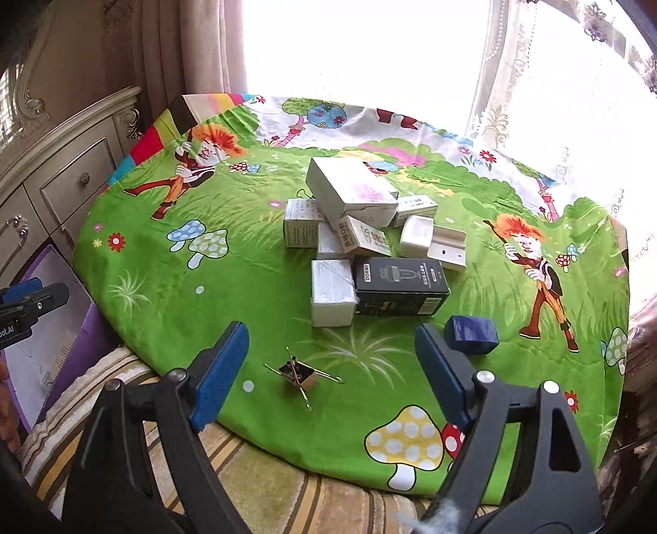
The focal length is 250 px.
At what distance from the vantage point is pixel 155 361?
0.555ft

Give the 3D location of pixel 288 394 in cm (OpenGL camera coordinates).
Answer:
(-3.4, -10.7, -17.2)

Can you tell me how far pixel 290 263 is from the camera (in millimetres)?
266

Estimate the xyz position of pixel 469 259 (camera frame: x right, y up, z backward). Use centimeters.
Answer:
(17.2, -0.6, -28.5)

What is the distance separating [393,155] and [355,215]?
0.323 metres

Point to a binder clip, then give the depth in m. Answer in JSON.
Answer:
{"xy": [297, 376], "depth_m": 0.158}

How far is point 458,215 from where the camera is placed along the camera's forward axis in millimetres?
352

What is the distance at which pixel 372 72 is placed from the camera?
497 millimetres

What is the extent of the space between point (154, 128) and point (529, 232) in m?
0.706

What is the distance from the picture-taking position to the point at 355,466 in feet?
0.429

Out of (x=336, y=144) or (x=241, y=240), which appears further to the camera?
(x=336, y=144)

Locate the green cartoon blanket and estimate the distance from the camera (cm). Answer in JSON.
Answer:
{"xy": [164, 288], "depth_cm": 22.8}

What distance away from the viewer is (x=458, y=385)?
0.068 m

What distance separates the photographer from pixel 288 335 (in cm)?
20.9

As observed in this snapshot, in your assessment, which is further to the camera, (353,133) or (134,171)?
(353,133)

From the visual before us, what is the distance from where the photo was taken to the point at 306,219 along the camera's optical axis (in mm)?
255

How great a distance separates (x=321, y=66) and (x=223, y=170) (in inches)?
15.21

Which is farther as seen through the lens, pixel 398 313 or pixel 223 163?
pixel 223 163

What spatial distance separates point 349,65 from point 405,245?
20.27 inches
